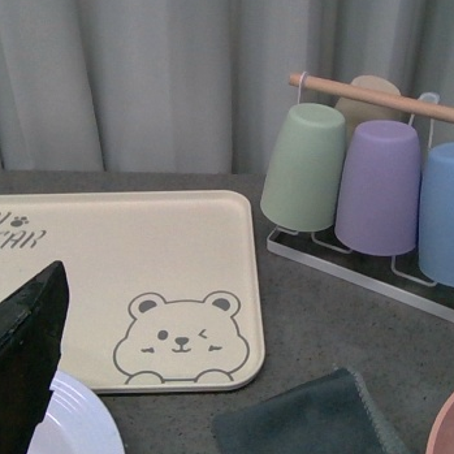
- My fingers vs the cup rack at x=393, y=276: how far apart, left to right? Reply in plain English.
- Roughly 6.0 inches to the right for the cup rack at x=393, y=276.
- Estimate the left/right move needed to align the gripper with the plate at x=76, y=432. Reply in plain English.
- Maybe 4.5 inches to the left.
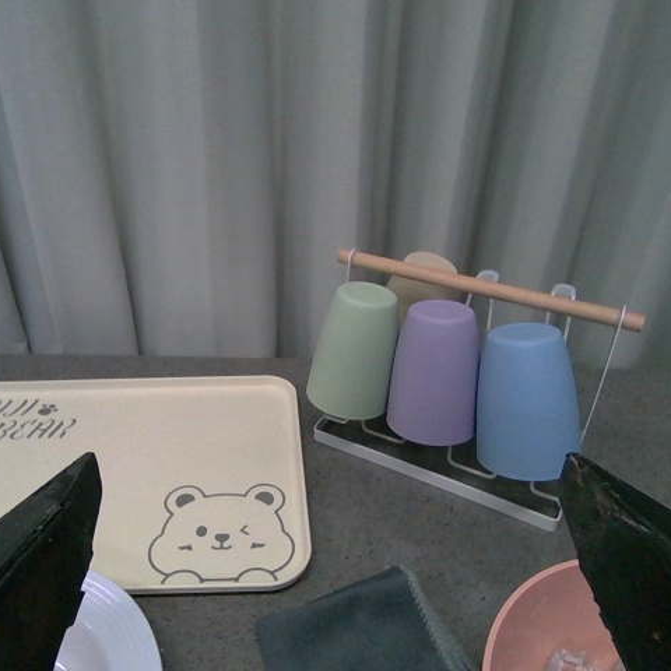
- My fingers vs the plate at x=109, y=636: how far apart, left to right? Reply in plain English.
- Roughly 4.5 inches to the left for the plate at x=109, y=636.
